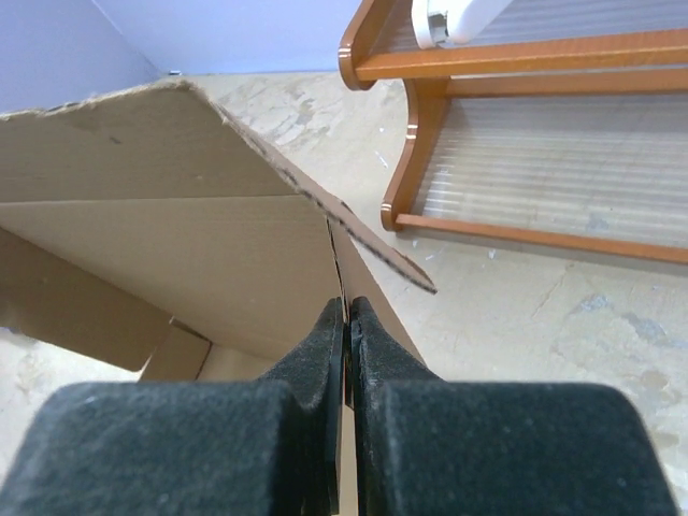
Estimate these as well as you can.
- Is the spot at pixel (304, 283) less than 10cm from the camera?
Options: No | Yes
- No
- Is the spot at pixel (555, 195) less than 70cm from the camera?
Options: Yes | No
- Yes
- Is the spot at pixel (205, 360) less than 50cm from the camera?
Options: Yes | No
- Yes
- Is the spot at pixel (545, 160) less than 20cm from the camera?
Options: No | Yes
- No
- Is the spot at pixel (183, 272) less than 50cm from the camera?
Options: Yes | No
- Yes
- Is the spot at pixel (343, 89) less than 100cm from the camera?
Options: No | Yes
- Yes
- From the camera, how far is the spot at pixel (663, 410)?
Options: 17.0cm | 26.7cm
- 26.7cm
